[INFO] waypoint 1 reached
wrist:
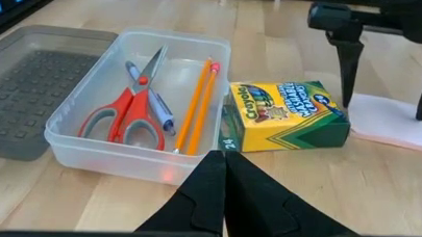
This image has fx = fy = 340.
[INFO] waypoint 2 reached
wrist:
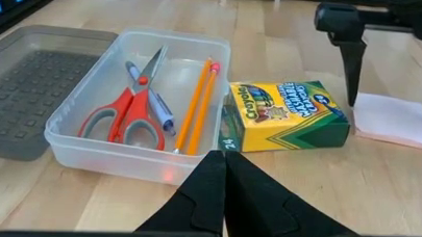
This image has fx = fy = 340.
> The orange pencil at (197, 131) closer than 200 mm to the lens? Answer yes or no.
No
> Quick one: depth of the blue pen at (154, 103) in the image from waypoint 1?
325 mm
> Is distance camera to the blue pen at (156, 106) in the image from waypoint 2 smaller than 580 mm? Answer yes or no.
Yes
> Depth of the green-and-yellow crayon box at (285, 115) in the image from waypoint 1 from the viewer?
309 mm
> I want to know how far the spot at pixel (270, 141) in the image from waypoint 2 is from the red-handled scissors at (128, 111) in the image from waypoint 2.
135 mm
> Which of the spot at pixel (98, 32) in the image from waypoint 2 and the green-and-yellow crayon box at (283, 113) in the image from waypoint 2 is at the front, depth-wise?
The green-and-yellow crayon box at (283, 113) in the image from waypoint 2
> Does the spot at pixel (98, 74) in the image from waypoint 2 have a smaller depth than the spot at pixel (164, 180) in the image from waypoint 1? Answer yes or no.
No
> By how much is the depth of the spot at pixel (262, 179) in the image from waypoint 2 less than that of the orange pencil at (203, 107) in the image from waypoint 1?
248 mm
